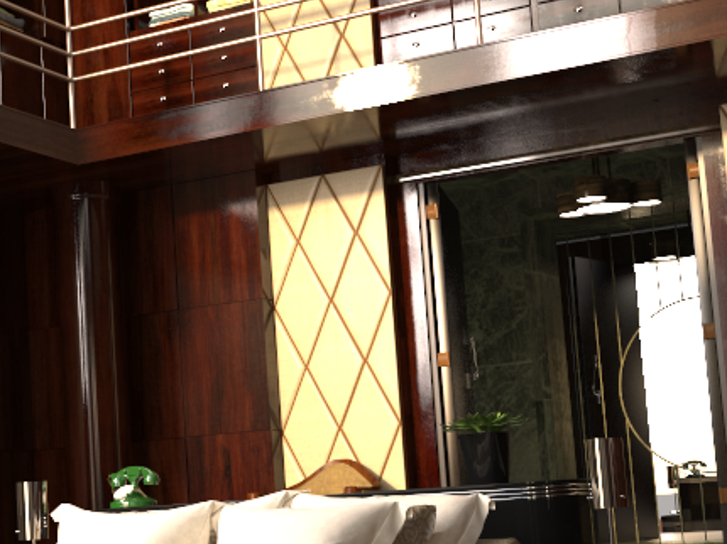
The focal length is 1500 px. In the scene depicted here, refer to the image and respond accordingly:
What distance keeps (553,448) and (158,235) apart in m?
2.50

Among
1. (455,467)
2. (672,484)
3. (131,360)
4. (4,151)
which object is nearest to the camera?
(4,151)

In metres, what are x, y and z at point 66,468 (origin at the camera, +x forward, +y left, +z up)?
(6.87, 1.38, -0.92)

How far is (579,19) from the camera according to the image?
6.60 metres

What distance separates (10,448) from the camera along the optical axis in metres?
7.20

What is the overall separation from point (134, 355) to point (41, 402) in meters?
0.59

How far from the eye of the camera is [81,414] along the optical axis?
6.82 meters

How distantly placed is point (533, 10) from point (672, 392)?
8.06 ft

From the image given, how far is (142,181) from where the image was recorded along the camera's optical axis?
23.2 feet

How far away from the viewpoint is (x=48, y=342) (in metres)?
7.40

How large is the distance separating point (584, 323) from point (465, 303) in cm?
107

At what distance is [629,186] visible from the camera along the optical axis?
7.26m

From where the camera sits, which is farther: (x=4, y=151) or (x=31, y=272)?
(x=31, y=272)

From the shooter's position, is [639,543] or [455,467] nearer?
[455,467]

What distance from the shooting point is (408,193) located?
6922mm

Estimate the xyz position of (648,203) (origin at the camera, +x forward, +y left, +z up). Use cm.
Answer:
(736, -136, 33)

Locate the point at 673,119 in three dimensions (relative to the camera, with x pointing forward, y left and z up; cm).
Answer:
(645, -130, 64)

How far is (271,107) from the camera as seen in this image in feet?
20.5

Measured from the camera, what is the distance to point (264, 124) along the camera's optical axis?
627cm

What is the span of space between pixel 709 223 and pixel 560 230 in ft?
7.02

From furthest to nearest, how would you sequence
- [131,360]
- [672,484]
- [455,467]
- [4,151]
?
1. [672,484]
2. [131,360]
3. [455,467]
4. [4,151]

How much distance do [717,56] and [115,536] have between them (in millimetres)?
3140

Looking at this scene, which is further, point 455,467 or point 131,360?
point 131,360
